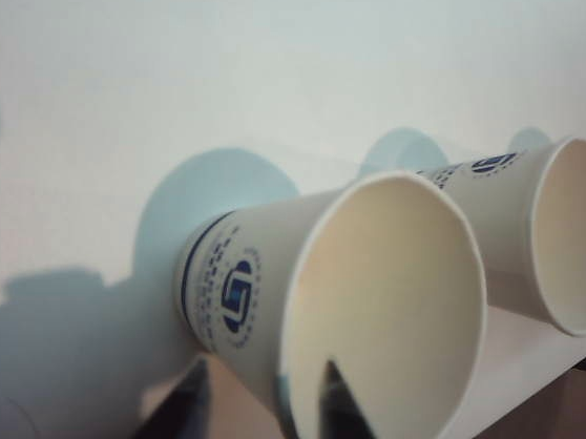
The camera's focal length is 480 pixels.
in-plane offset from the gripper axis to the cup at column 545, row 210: 11.3 centimeters right and 3.4 centimeters down
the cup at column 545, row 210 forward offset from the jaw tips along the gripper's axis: 12.1 centimeters
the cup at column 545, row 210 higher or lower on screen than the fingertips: higher
